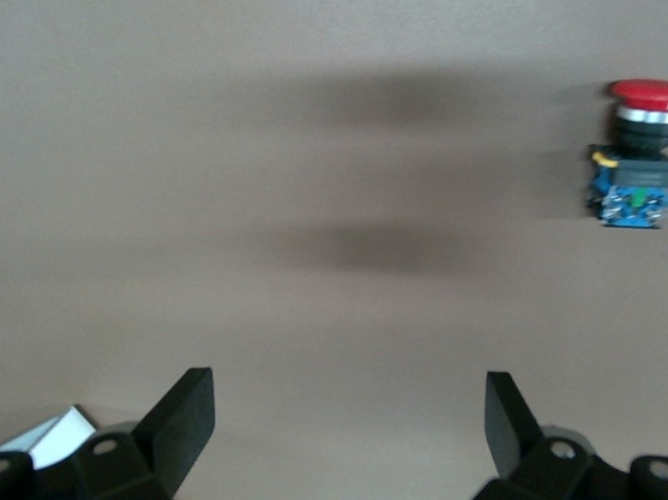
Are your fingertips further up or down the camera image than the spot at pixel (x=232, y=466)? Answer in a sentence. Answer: The fingertips are further up in the camera image.
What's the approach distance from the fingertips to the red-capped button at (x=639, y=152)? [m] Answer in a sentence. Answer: The fingertips would draw even with the red-capped button at (x=639, y=152) after a forward move of 0.095 m.
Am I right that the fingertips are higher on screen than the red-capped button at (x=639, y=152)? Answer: No.
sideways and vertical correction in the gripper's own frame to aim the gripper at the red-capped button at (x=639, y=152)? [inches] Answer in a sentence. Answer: The in-plane displacement from the gripper axis to the red-capped button at (x=639, y=152) amounts to 5.9 in right and 3.2 in up.
